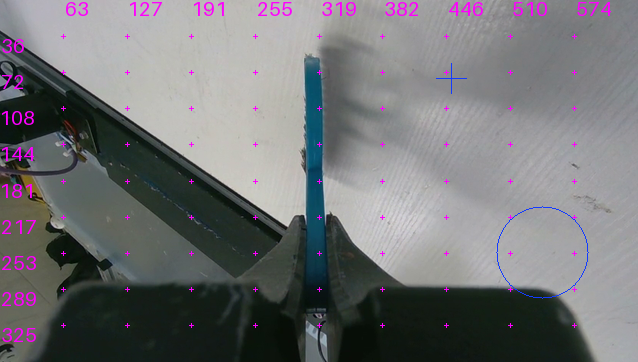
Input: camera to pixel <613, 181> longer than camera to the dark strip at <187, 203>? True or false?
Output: false
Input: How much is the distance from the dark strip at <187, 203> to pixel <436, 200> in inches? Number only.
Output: 13.1
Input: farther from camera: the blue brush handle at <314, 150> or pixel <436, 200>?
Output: pixel <436, 200>
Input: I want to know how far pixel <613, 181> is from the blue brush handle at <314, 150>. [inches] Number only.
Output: 6.2
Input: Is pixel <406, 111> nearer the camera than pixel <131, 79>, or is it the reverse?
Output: pixel <406, 111>
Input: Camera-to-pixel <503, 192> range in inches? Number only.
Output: 7.8
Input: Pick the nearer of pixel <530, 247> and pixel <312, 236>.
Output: pixel <312, 236>
